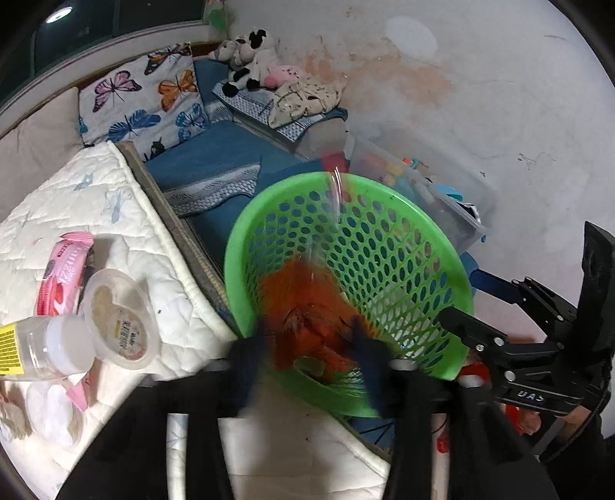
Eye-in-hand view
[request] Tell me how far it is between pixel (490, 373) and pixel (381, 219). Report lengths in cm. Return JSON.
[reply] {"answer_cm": 25.2}
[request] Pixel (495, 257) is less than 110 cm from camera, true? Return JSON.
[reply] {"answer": true}
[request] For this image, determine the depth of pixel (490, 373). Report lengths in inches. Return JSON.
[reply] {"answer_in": 3.8}
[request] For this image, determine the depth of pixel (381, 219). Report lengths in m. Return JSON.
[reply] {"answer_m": 0.315}
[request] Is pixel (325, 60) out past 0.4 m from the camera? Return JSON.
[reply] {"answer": true}
